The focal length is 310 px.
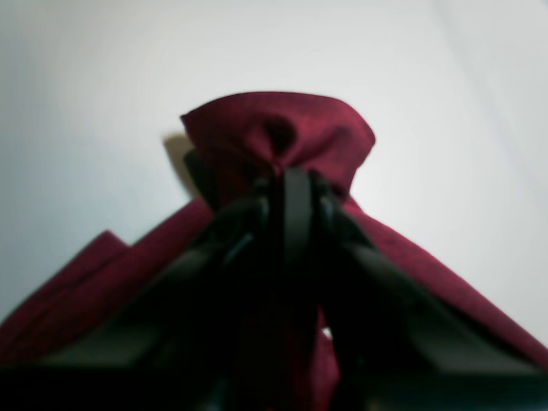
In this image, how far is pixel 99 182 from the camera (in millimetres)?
140

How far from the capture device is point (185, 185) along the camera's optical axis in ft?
0.491

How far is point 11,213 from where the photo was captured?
0.420 ft

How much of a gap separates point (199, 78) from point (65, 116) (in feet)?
0.216

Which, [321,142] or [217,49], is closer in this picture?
[321,142]

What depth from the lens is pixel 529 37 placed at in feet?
0.868

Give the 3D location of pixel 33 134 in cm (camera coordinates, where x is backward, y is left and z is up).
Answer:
(-13.8, 10.5, 3.1)

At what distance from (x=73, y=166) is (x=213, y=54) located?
9.3 centimetres

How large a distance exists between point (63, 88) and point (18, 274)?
85mm

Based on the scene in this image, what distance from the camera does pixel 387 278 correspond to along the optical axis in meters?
0.068

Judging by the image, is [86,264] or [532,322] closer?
[86,264]

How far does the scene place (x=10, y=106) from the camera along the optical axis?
139 mm

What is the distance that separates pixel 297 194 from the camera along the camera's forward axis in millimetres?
100

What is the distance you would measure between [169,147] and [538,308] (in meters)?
0.240

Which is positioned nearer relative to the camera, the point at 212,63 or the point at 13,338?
the point at 13,338

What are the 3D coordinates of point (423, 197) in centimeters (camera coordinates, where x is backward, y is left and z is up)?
(-18.6, -9.1, 0.5)

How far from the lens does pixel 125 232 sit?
0.450 feet

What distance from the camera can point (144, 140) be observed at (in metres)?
0.150

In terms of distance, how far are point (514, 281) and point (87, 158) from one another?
0.248 m

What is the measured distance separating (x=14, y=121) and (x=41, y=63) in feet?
0.105

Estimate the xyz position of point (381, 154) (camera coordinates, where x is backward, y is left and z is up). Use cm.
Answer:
(-18.6, -6.5, 3.1)
